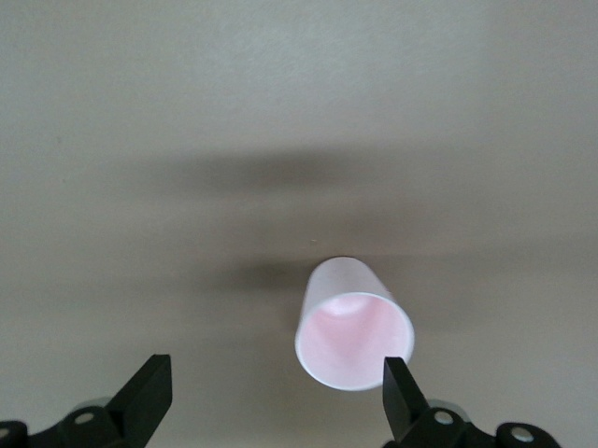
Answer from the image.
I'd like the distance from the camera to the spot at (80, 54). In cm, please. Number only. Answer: 25
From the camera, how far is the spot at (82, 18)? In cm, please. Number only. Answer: 25
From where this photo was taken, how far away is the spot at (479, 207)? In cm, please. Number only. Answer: 30
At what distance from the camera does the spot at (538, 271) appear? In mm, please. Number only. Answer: 319
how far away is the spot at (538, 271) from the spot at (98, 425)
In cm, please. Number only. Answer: 35
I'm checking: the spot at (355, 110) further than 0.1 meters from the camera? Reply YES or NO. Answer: YES
